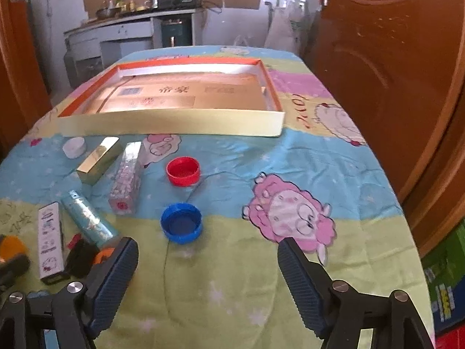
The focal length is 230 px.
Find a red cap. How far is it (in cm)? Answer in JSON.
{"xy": [182, 171], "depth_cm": 21.4}
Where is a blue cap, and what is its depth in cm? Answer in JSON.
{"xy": [180, 219], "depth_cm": 17.3}
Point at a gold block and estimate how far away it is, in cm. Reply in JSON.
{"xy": [102, 156], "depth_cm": 21.7}
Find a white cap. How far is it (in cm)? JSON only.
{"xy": [74, 148], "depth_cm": 23.7}
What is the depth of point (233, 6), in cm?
162.5
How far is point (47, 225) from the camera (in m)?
0.160
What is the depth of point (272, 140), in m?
0.249
